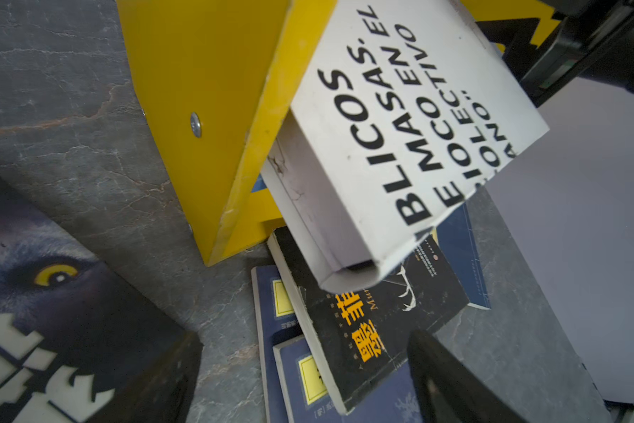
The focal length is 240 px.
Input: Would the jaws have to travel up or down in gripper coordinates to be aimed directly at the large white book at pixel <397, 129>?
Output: Up.
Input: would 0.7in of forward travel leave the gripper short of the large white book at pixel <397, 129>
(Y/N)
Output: Y.
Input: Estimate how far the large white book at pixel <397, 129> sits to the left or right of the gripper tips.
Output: Right by 4.3cm.
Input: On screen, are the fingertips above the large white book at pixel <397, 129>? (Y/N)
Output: N.
